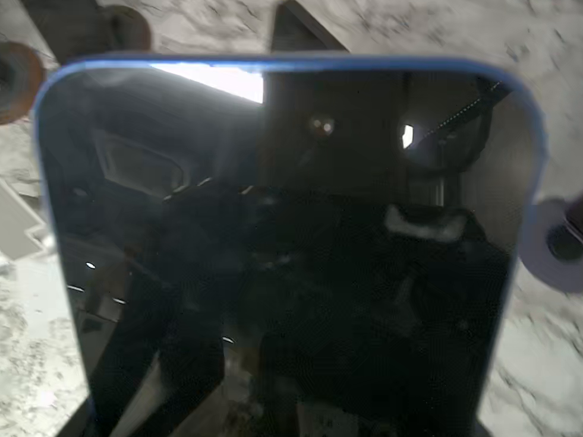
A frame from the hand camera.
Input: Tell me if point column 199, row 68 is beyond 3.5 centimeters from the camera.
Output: yes
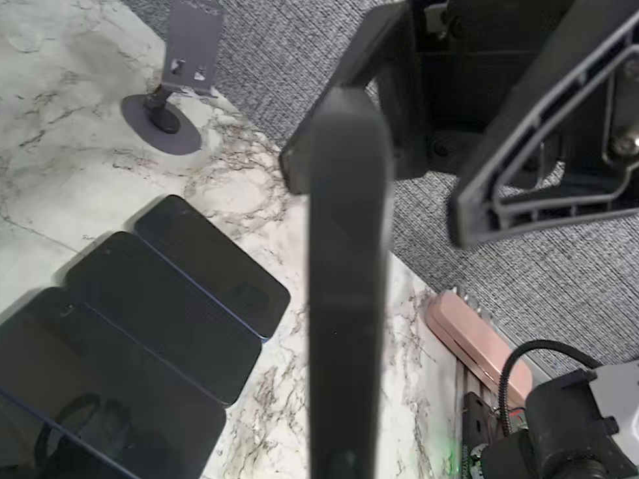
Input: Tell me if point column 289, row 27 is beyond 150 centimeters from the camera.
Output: no
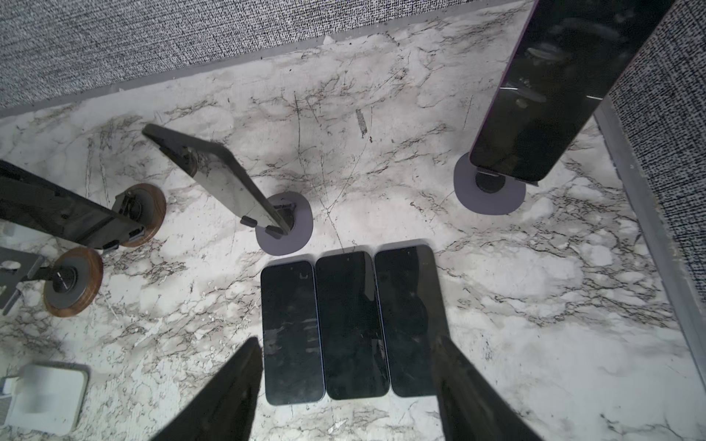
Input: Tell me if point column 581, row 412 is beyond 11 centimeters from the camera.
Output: yes
